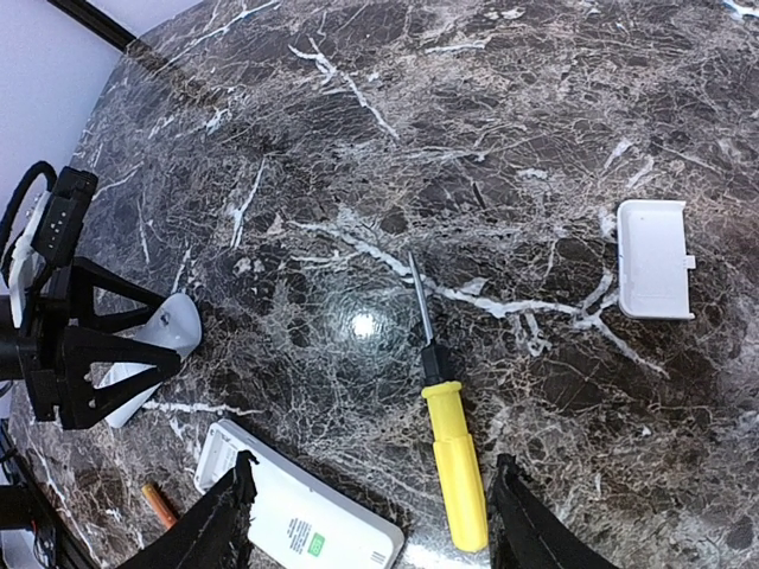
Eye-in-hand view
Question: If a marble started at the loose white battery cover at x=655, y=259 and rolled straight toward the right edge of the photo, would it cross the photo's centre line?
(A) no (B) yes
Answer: (A)

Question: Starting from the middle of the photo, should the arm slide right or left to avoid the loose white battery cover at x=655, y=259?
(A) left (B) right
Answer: (A)

